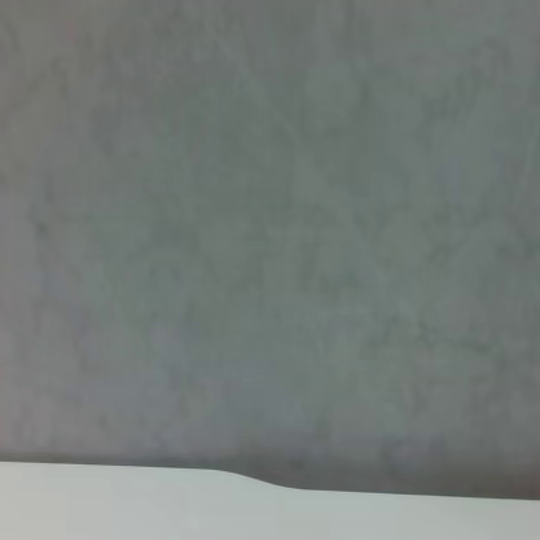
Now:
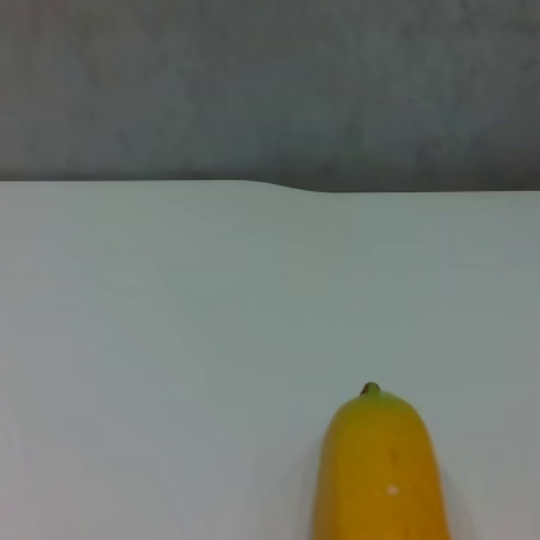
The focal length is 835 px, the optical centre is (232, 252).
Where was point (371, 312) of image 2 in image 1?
out of view
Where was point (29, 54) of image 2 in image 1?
[29, 341]
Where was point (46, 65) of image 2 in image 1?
[43, 352]
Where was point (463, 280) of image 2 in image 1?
out of view
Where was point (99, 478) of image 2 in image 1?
out of view
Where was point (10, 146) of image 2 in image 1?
out of view
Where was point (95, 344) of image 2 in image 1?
out of view
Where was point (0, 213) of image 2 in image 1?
out of view
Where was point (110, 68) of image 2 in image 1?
[103, 357]
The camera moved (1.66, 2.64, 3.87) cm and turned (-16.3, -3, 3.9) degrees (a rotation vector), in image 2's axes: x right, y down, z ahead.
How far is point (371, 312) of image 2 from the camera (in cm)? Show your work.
Same point in image 1: out of view, so can't triangulate
Depth: about 39.0 cm
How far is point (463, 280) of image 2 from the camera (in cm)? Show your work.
Same point in image 1: out of view, so can't triangulate
Depth: about 42.1 cm
